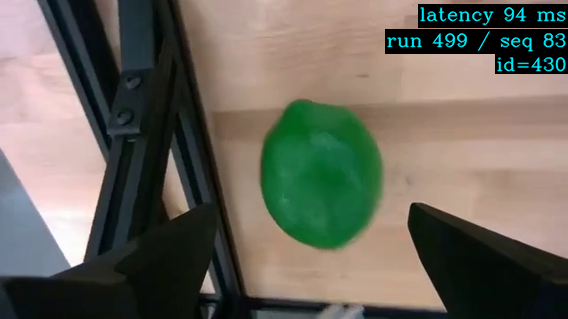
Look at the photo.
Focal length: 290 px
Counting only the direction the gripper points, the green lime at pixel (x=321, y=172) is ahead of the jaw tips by 2.9 cm.
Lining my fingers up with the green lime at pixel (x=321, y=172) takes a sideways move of 0.6 cm right.
